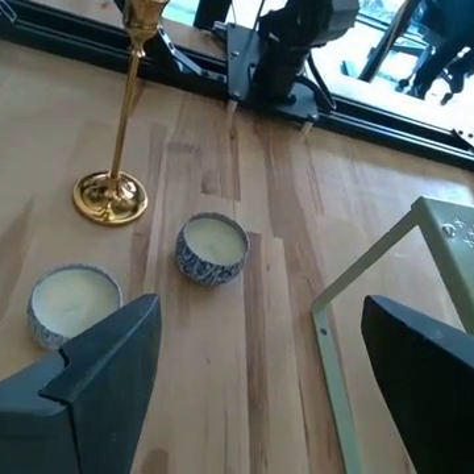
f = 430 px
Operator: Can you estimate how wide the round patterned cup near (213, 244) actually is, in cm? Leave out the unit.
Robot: 5.8
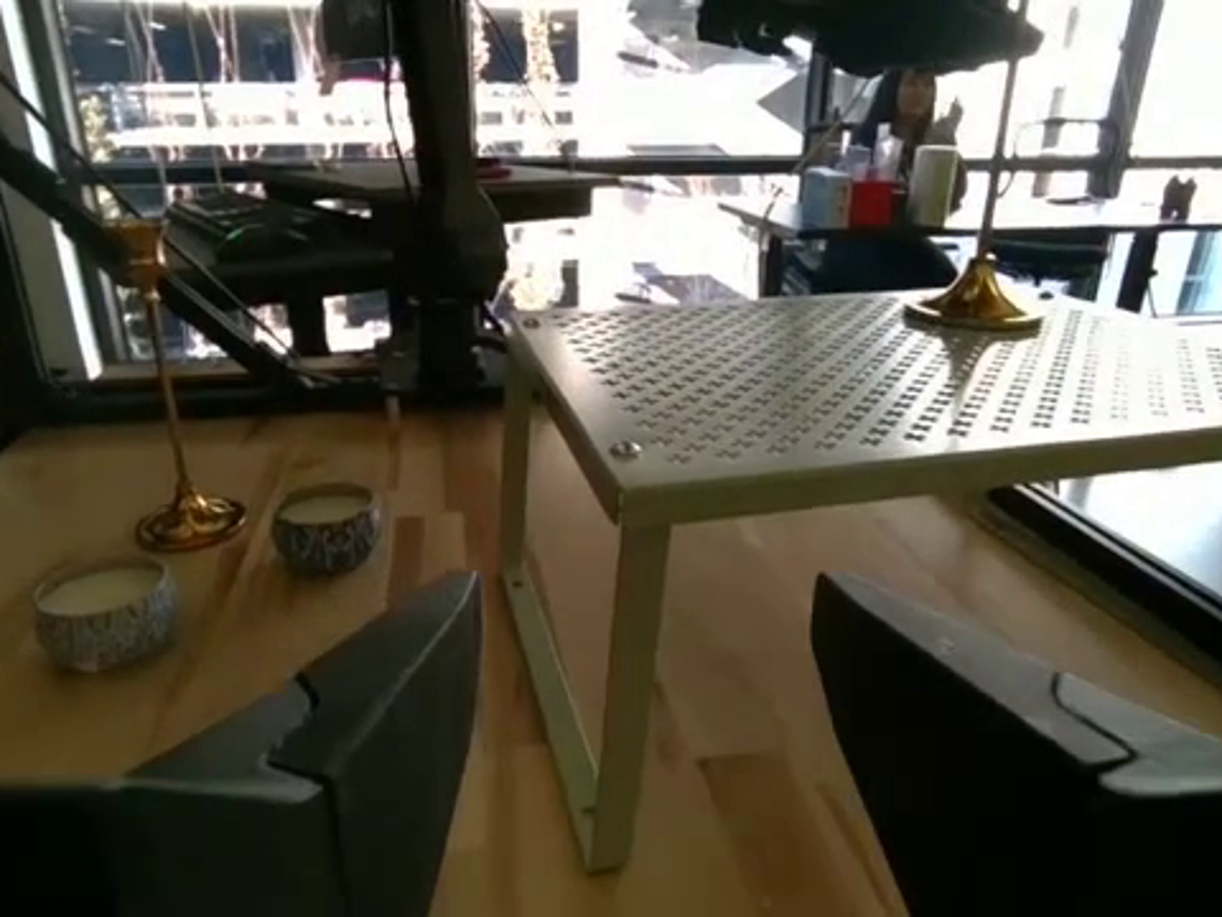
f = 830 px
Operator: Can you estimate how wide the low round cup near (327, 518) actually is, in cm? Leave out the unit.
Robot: 6.1
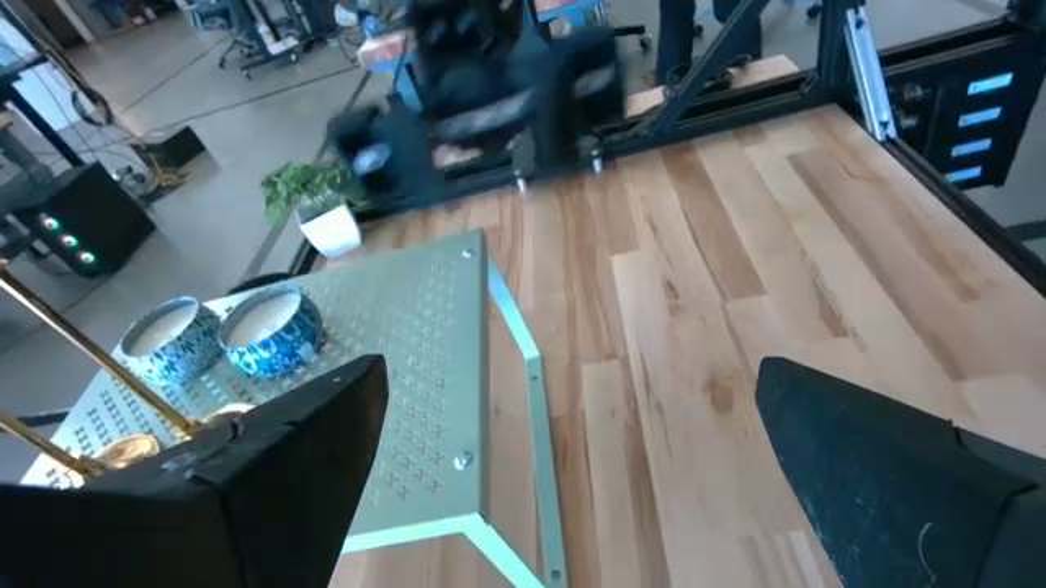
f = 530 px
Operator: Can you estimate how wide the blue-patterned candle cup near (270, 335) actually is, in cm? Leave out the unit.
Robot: 6.1
